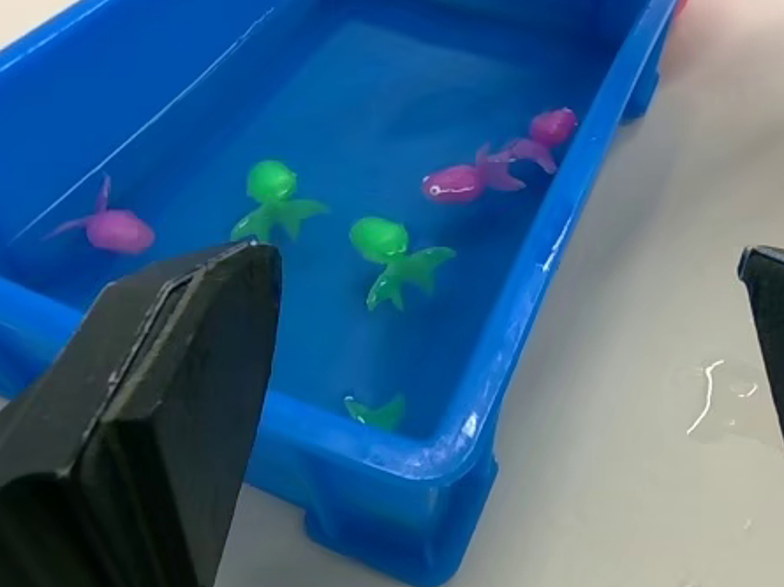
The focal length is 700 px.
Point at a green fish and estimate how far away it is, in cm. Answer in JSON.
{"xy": [379, 240], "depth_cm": 24.6}
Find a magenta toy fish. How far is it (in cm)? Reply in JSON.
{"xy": [117, 231], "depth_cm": 23.4}
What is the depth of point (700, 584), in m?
0.207
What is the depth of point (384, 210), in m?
0.276
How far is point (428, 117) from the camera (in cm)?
31.7
